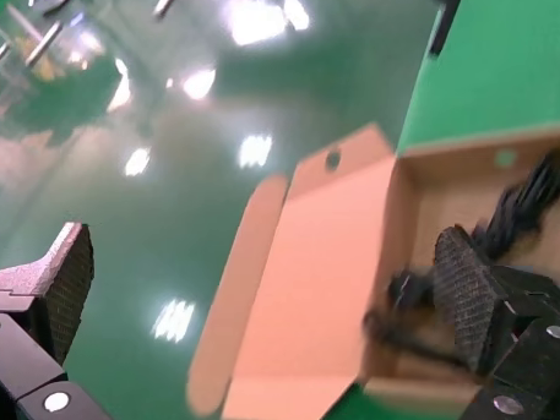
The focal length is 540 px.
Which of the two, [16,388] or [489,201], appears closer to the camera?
[16,388]

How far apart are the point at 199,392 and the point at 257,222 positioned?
217 millimetres

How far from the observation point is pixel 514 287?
0.130 m

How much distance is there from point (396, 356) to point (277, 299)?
0.149 metres

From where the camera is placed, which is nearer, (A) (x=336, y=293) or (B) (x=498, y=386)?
(B) (x=498, y=386)

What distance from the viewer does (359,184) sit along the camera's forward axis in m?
0.616

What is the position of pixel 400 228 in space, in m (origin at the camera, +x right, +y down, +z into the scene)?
(0.116, 0.018, 0.539)

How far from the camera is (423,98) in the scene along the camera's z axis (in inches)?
25.58

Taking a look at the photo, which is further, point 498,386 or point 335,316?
point 335,316

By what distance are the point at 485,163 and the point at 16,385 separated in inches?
20.05

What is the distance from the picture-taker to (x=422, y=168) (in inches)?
22.12

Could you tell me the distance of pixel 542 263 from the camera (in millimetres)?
463

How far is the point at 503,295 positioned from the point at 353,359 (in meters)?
0.385

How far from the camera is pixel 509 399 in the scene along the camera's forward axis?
0.090 meters

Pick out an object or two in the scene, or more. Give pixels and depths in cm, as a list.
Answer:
- box (324, 279): 56.4 cm

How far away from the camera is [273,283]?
23.38 inches

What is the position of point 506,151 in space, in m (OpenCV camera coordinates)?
(0.207, -0.054, 0.512)

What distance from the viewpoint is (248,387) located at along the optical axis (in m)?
0.529
